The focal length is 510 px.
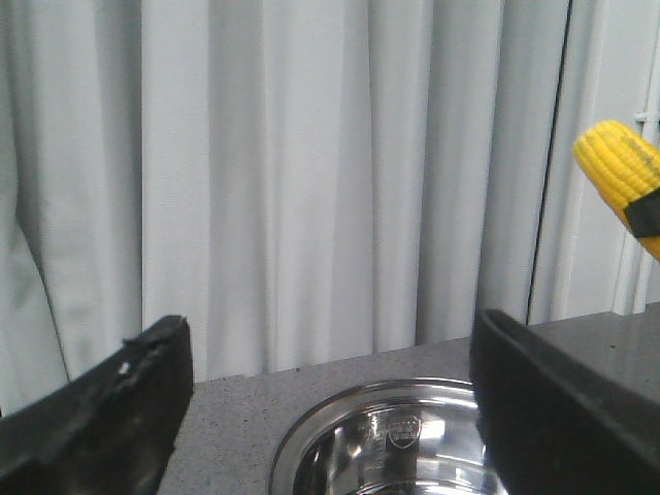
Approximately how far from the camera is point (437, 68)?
2.328ft

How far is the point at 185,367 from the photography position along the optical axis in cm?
10.3

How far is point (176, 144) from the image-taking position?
58.0 centimetres

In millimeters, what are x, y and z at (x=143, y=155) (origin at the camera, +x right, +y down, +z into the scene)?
(-214, -82, 584)

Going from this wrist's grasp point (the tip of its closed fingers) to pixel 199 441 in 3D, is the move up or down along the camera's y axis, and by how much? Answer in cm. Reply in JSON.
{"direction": "down", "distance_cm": 20.2}

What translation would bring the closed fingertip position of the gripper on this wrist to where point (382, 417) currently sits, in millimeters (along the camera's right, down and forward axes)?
(42, 121, 296)

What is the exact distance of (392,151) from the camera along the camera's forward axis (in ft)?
2.333

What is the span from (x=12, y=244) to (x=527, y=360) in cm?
58.6

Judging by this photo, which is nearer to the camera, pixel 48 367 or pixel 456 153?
pixel 48 367

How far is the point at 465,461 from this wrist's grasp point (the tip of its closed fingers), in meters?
0.358

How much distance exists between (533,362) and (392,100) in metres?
0.636

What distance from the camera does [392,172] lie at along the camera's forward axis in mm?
719

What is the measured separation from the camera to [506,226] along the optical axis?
0.840 metres

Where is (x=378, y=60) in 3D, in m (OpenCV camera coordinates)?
(0.064, -0.220, 0.674)

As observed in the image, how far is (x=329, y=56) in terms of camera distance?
2.010ft

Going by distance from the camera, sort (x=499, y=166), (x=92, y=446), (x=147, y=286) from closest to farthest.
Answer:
(x=92, y=446) → (x=147, y=286) → (x=499, y=166)

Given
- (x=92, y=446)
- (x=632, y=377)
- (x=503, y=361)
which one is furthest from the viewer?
(x=632, y=377)

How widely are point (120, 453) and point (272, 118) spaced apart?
60.3 cm

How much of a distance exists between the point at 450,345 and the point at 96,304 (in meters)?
0.509

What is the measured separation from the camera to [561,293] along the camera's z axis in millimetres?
903

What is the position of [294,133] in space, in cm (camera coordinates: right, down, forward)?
(-4.6, -11.8, 63.9)

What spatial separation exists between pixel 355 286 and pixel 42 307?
0.385 m

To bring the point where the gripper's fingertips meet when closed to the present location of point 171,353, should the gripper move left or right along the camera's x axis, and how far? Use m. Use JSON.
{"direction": "left", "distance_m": 0.029}

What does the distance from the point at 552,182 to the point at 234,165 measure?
0.526 meters

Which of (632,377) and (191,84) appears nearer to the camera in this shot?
(191,84)

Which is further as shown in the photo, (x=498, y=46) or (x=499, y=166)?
(x=499, y=166)

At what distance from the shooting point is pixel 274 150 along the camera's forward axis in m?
0.656
